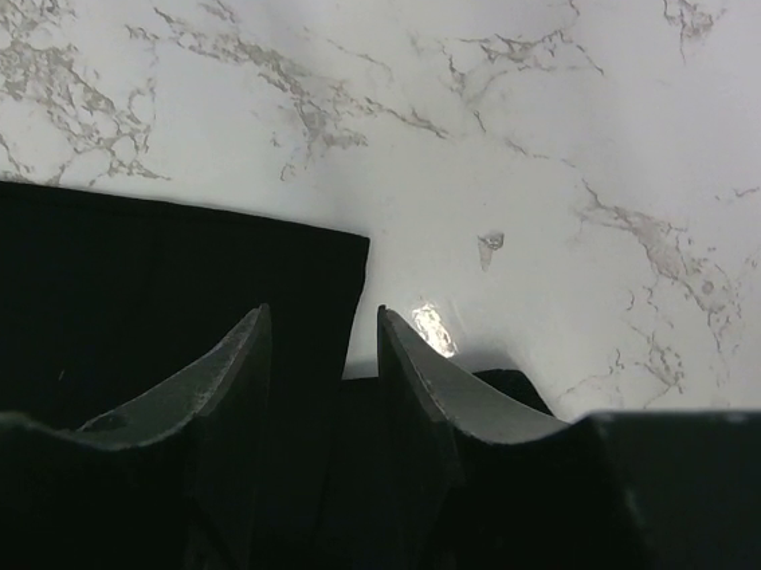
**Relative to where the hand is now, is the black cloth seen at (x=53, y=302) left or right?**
left

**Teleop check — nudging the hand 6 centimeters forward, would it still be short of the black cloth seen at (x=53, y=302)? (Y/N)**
N

